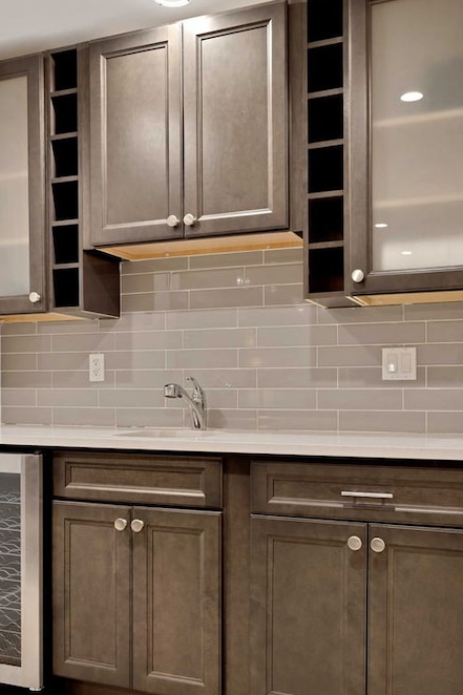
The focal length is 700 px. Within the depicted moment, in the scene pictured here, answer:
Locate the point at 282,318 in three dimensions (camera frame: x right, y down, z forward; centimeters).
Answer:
(20, -11, 274)

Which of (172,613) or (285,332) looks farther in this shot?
(285,332)

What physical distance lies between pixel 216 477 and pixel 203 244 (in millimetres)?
948

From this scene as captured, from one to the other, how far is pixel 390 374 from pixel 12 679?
1699 millimetres

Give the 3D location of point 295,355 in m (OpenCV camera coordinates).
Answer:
(0.25, 0.03, 2.72)

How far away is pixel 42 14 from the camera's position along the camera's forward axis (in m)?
2.62

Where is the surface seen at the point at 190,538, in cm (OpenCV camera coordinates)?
(-13, 60, 215)

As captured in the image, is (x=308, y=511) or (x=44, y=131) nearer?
(x=308, y=511)

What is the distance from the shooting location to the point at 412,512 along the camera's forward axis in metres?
1.93

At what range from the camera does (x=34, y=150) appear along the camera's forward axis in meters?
2.78

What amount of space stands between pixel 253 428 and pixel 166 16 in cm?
157

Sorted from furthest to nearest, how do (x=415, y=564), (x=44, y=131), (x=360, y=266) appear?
(x=44, y=131)
(x=360, y=266)
(x=415, y=564)

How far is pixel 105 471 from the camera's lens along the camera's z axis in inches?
89.2

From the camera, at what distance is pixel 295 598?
6.64 feet

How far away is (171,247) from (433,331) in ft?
3.35

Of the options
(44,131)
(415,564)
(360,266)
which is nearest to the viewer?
(415,564)

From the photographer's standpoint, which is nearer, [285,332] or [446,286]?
[446,286]

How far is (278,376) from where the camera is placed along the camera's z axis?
2734mm

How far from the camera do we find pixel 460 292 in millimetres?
2299

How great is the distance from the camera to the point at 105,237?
265 centimetres

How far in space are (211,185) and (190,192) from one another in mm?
82

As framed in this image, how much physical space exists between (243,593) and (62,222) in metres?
1.56

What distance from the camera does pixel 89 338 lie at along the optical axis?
9.93ft
